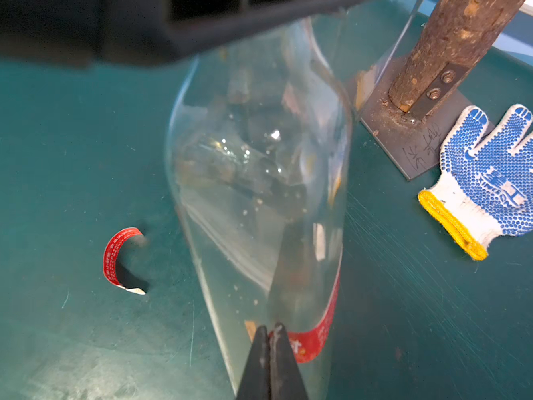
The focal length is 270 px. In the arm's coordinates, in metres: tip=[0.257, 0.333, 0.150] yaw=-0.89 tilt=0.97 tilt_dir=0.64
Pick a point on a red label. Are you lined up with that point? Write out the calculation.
Red label: pixel (117, 241)
Spot straight below the gripper: (255, 347)
Gap right in the image ≈ -0.126 m
Gap up in the image ≈ 0.075 m
Image right, in the arm's axes = (cos(yaw), sin(yaw)) = (cos(-0.89), sin(-0.89)) = (0.629, -0.777)
Image up, in the arm's axes = (-sin(yaw), cos(yaw)) = (0.777, 0.629)
Move = gap right × image right + gap up × image up = -0.126 × (0.629, -0.777) + 0.075 × (0.777, 0.629) = (-0.021, 0.145) m
New position = tip + move = (0.257, 0.333) + (-0.021, 0.145) = (0.236, 0.478) m
Length of the move = √((-0.021)² + 0.145²) = 0.147 m
Lined up (within 0.02 m)? 0.147 ≥ 0.02, so no
